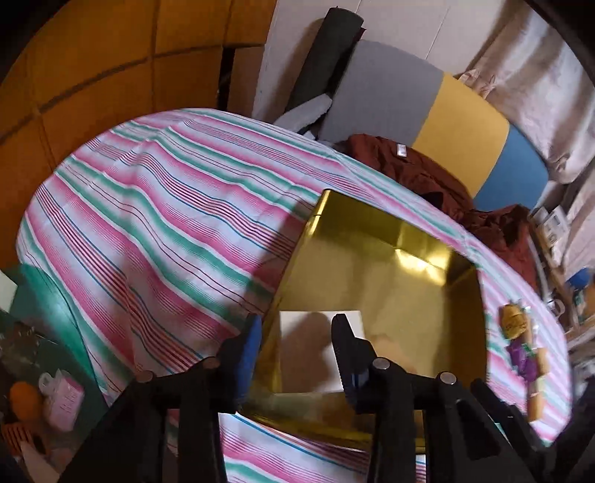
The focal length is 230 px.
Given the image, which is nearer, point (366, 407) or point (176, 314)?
point (366, 407)

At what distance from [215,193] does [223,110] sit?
894mm

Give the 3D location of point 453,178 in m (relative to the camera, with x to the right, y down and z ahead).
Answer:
(0.665, -0.343, 0.753)

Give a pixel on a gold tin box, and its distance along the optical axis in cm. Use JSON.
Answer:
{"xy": [376, 282], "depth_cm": 28.4}

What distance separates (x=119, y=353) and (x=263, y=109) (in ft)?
4.678

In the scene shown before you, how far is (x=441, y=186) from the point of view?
76.6 cm

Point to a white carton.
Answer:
(316, 353)

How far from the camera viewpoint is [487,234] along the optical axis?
57.5 centimetres

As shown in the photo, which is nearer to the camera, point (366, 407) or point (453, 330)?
point (366, 407)

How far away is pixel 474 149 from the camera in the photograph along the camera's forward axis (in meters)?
0.653

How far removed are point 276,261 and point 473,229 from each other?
0.799 metres

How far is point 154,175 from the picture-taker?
0.954 ft

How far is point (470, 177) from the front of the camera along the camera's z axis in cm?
73.3

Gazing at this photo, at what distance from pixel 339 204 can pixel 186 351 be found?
0.844ft

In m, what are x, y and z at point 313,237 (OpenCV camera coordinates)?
(0.024, -0.030, 0.304)

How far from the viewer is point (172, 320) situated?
203 millimetres

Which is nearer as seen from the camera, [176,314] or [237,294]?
[176,314]

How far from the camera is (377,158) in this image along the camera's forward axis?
2.448 ft

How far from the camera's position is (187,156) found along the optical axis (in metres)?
0.352
